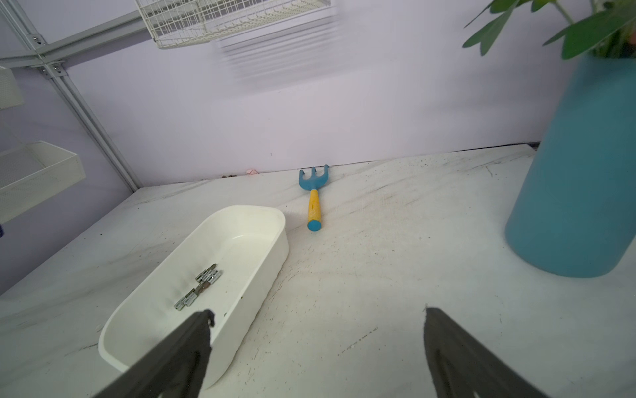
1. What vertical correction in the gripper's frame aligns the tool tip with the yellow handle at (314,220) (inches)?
In the end effector's frame, the vertical correction needed to align with the yellow handle at (314,220) is 5.1 in down.
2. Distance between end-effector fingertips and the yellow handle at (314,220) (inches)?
It measures 12.0 in.
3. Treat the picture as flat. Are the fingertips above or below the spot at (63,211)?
In the picture, the fingertips are below the spot at (63,211).
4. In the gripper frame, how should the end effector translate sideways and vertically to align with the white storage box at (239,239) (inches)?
Move the gripper 5.8 in to the left and 7.0 in down.
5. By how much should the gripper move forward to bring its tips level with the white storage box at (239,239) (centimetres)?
It's 28.7 cm.
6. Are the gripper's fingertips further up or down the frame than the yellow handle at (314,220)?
The gripper's fingertips are further down in the frame.
